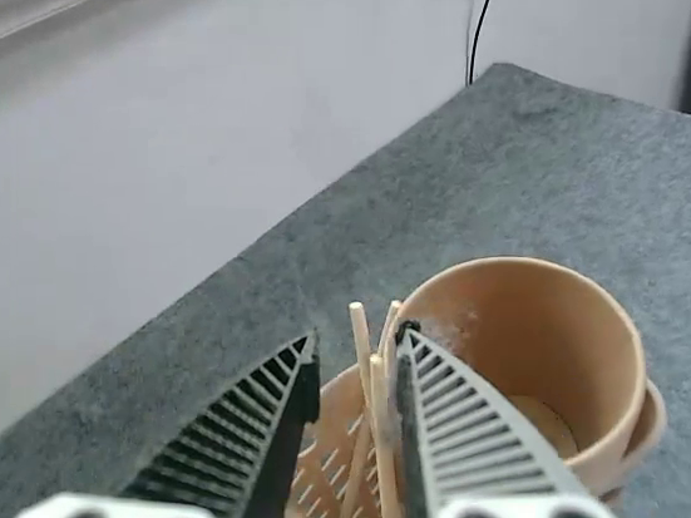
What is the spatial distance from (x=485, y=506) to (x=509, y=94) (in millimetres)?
604

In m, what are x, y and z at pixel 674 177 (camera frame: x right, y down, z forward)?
(0.278, -0.069, 0.493)

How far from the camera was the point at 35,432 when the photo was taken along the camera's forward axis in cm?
43.1

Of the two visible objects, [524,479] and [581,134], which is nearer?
[524,479]

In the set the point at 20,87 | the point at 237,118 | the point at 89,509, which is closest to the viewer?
the point at 89,509

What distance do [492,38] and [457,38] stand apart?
0.049 metres

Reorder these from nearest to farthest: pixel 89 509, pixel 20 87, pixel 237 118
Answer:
pixel 89 509 < pixel 20 87 < pixel 237 118

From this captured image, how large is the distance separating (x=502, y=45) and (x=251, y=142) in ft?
1.099

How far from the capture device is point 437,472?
3.43 inches

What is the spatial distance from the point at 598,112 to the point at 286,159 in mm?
313

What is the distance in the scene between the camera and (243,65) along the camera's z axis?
45.7 centimetres

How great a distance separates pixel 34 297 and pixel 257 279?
17.5 cm

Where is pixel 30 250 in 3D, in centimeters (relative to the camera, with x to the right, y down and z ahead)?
(-22.8, -0.6, 40.7)

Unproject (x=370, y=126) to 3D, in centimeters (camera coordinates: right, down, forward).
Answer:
(2.6, -14.0, 59.7)

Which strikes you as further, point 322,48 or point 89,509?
point 322,48

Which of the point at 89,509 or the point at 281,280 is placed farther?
the point at 281,280

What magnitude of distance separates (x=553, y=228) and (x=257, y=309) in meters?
0.256

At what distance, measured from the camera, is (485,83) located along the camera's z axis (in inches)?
25.26

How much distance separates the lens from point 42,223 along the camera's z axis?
0.402m

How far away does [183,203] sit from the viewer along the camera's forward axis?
483 mm

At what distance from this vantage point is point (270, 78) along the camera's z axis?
48.4 cm

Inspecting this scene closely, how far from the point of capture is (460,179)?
21.36 inches

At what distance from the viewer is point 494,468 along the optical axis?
0.087 m
